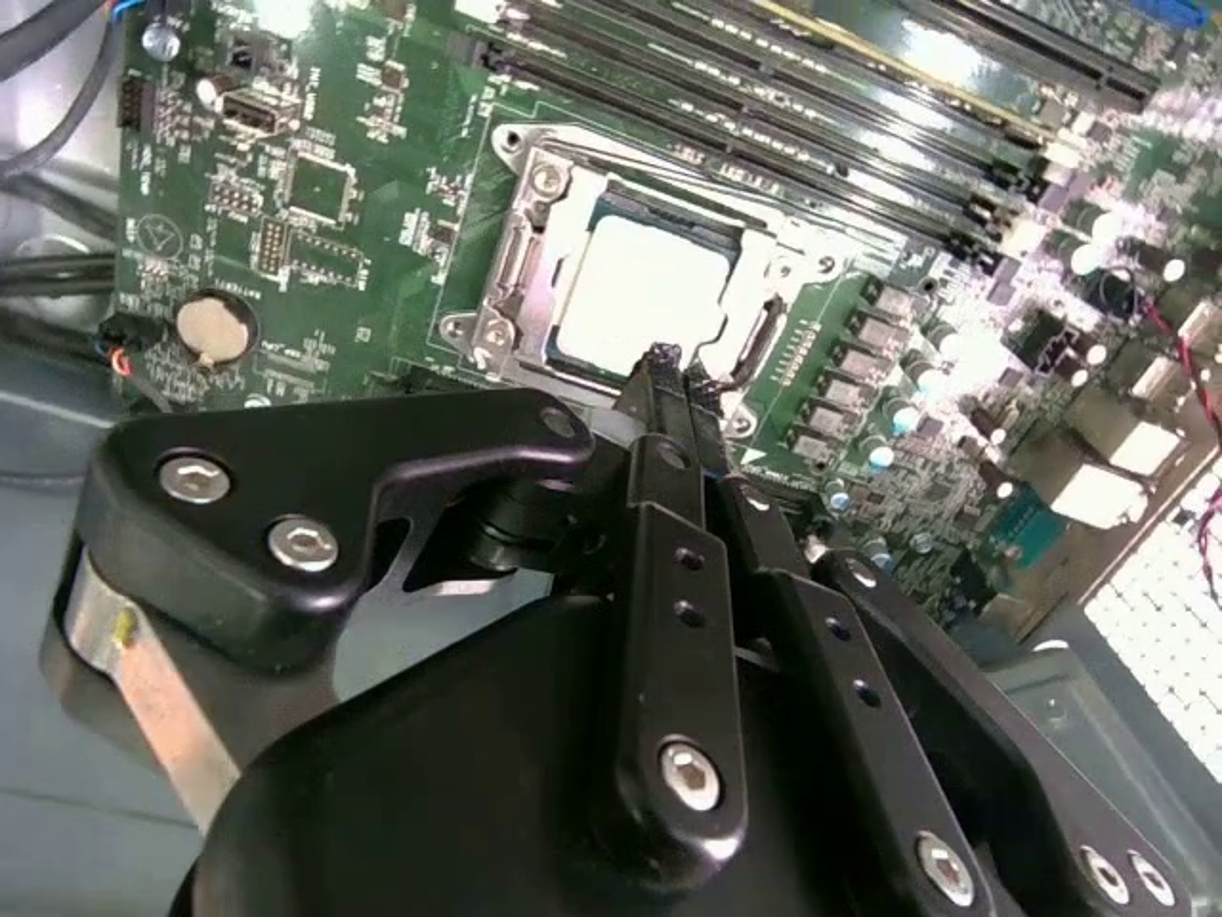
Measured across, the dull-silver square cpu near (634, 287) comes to 4.3 centimeters.
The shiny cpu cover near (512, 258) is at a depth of 20.8 centimeters.
